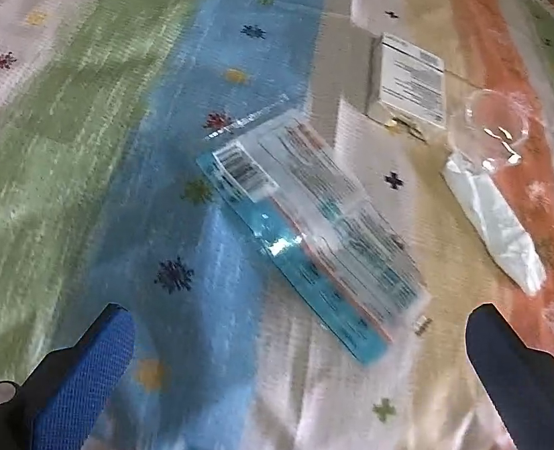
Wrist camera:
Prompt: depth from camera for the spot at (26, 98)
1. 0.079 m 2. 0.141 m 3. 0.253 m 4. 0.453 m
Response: 3

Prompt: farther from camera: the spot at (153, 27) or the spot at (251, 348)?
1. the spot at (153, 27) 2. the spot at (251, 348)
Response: 1

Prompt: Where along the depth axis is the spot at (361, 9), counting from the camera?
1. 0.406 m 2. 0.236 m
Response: 1

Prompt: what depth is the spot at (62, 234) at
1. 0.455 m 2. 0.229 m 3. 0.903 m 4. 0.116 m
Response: 2

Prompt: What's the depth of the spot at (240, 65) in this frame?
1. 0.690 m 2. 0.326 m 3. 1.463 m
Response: 2

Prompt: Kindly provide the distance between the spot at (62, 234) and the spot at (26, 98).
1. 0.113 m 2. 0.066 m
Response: 1

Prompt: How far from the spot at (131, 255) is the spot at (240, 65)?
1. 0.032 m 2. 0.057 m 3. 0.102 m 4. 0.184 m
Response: 4

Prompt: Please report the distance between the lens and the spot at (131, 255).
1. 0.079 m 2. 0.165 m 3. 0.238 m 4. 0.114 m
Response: 3

